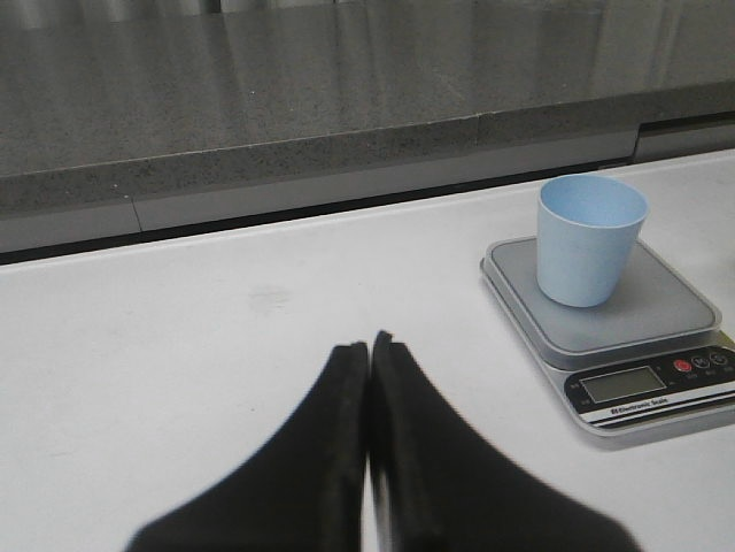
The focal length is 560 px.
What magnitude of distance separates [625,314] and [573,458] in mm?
124

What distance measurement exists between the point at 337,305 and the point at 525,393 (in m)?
0.18

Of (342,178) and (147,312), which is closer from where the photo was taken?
(147,312)

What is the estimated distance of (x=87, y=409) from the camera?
1.393 ft

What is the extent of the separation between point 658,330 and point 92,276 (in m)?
0.51

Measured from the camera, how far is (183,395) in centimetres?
43.3

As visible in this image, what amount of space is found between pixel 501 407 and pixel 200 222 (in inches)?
14.85

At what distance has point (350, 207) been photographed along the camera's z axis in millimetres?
653

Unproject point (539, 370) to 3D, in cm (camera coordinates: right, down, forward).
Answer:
(13.3, 9.3, 43.9)

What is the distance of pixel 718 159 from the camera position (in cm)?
71.3

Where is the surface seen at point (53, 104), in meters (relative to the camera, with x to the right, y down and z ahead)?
(-0.381, -0.177, 0.687)

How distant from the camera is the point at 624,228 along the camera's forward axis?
39.1 centimetres

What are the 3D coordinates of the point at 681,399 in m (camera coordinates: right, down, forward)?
(0.214, 0.102, 0.389)

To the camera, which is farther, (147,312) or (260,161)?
(260,161)

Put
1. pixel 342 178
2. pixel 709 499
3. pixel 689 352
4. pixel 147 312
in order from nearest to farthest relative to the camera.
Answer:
pixel 709 499
pixel 689 352
pixel 147 312
pixel 342 178

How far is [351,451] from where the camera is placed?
0.261 feet

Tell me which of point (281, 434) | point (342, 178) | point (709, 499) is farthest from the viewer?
point (342, 178)

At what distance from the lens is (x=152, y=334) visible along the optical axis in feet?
1.61

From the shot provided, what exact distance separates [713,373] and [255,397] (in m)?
0.33

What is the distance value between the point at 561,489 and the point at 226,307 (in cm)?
31.2

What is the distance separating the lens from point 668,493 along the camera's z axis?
35.2 cm

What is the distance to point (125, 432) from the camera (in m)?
0.41

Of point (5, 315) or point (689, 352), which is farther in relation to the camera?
point (5, 315)
